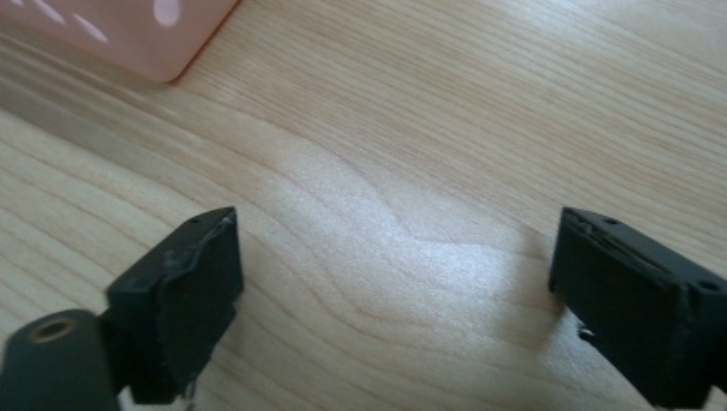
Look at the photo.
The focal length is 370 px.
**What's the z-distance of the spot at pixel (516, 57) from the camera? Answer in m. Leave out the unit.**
0.123

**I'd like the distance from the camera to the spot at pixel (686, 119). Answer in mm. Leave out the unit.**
116

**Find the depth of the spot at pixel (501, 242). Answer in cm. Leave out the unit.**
10.4

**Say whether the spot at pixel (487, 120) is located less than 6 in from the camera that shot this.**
Yes

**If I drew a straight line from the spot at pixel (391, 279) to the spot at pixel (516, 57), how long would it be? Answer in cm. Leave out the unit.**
8.4

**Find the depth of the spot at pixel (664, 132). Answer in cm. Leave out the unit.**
11.4

